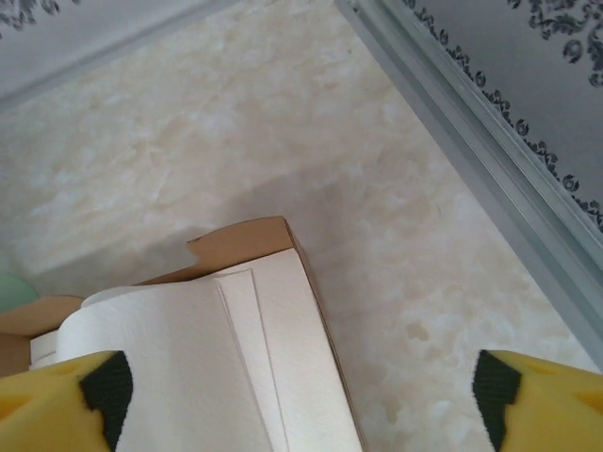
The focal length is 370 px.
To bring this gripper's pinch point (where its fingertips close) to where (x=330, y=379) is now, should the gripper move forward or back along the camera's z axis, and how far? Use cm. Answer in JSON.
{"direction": "forward", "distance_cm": 12.4}

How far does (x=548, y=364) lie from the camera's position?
8.0cm

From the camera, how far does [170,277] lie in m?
0.241

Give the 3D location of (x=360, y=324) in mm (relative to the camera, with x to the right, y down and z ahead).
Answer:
(37, 60, 236)

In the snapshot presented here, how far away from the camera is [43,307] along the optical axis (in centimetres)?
22.6

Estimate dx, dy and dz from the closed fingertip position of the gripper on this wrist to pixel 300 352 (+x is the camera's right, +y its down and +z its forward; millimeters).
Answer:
(-2, 39, 132)

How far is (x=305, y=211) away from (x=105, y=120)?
21.3cm

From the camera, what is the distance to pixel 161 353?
0.200 metres

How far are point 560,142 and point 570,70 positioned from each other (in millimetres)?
53

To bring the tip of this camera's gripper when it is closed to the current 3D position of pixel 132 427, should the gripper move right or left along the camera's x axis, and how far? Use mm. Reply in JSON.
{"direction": "left", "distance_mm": 83}

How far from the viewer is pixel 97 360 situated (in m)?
0.083

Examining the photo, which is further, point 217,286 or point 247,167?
point 247,167

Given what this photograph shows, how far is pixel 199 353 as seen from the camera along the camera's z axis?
214 mm

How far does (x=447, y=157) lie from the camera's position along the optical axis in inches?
10.73

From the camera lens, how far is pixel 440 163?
0.877 feet

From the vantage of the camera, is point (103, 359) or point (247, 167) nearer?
point (103, 359)

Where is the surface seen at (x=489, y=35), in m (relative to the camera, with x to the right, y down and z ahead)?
(0.148, -0.154, 0.290)

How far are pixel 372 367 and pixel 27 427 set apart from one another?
7.61 inches

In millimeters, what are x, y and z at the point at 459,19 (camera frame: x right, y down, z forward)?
(134, -180, 313)

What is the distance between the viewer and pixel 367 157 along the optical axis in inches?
10.94

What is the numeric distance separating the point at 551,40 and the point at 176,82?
0.971 ft

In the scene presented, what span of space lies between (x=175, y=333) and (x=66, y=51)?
13.44 inches

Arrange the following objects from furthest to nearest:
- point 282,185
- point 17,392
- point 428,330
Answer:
point 282,185 > point 428,330 > point 17,392

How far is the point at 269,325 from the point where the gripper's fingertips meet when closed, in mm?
145

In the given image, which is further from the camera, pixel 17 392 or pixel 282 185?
pixel 282 185

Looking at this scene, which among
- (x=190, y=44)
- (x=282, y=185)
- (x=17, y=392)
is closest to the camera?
(x=17, y=392)

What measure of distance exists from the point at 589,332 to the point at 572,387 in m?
0.193
